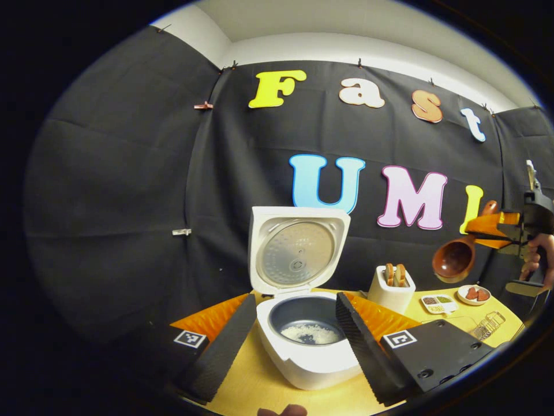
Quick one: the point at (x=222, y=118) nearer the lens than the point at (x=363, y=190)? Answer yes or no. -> no
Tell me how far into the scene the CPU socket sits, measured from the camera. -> This photo doesn't show any CPU socket.
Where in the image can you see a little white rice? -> (x=309, y=334)
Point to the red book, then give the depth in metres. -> The camera can't see the red book from here.
